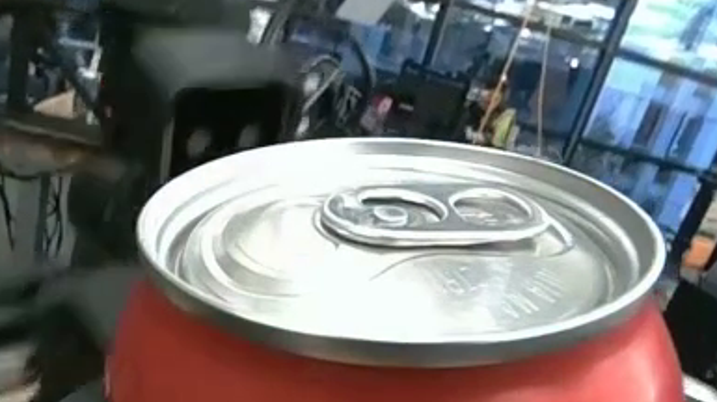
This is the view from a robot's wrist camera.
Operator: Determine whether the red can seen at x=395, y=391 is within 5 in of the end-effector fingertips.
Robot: Yes
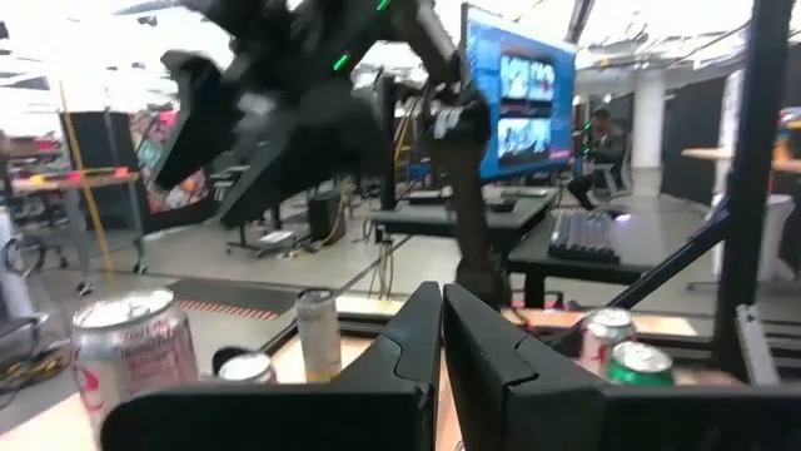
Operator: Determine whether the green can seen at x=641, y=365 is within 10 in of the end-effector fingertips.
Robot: No
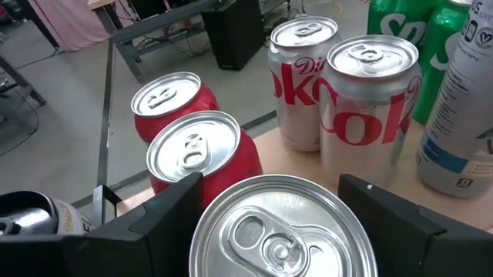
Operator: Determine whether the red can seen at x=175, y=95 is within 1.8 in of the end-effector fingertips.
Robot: No
